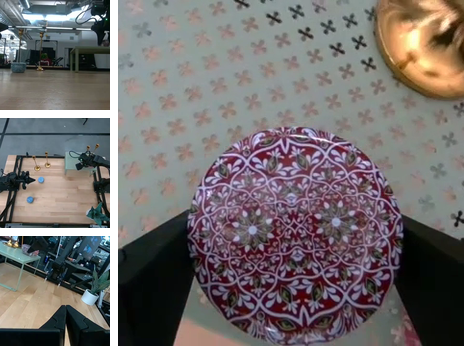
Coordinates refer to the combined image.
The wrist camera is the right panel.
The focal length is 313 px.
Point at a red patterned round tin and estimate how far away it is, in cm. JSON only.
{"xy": [294, 226], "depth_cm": 8.4}
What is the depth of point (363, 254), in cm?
8.3
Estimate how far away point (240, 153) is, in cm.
9.1
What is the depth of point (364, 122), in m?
0.137
